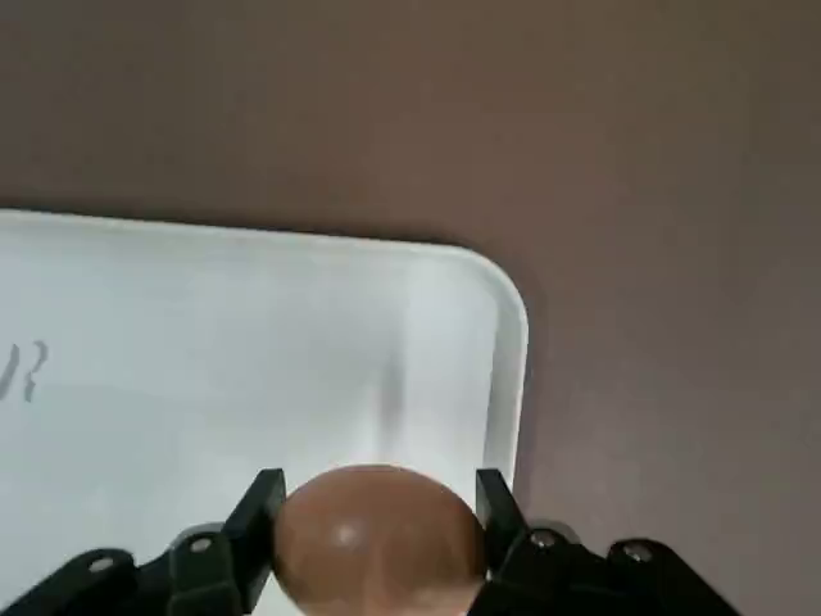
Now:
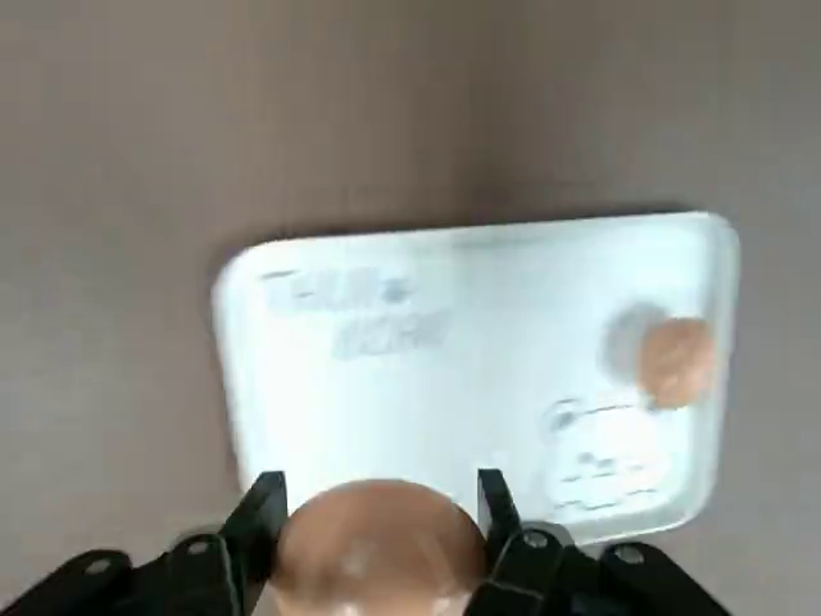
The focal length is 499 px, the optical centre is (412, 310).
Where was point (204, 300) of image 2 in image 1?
out of view
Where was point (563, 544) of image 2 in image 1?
on the gripper
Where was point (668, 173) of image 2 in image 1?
[424, 189]
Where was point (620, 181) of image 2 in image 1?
[341, 189]
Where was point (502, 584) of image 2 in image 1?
on the gripper
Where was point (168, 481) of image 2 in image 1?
out of view
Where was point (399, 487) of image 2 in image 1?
moved
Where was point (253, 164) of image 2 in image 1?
out of view
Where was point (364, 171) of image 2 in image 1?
out of view
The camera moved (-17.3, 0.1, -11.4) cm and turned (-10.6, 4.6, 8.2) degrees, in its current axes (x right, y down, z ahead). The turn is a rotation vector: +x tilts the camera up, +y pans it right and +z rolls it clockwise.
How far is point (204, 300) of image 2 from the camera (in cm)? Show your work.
Same point in image 1: out of view, so can't triangulate
Depth ≈ 26.6 cm
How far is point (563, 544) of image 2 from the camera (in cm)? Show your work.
Same point in image 1: it moves with the camera, so can't triangulate
Depth ≈ 10.3 cm
